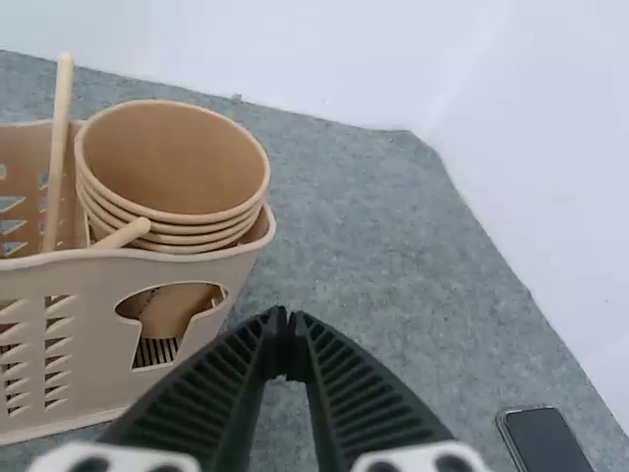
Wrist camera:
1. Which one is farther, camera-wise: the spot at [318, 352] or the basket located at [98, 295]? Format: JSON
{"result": "basket located at [98, 295]"}
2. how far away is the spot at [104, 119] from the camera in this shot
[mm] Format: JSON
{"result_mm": 187}
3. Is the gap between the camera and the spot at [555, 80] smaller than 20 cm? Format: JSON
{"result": false}
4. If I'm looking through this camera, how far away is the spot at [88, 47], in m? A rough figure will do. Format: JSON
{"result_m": 0.49}
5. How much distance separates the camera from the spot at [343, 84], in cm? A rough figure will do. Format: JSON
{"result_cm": 63}
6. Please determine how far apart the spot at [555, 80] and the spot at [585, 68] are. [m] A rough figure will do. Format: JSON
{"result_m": 0.04}
